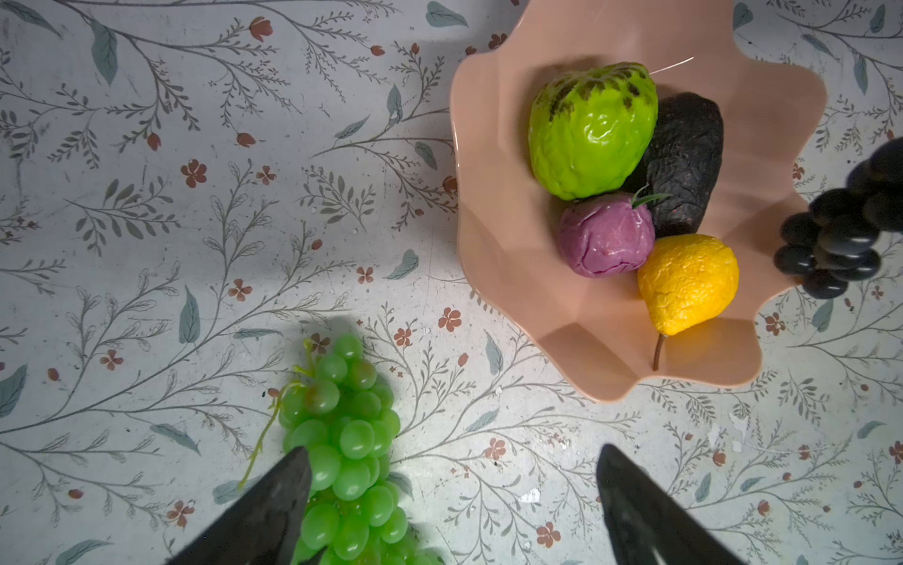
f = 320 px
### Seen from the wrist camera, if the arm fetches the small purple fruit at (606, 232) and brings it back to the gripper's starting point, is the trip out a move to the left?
no

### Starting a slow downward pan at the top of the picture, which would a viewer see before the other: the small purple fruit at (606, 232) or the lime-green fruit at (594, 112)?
the lime-green fruit

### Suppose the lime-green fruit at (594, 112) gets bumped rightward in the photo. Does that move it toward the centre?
no

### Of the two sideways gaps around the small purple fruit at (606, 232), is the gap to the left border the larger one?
yes

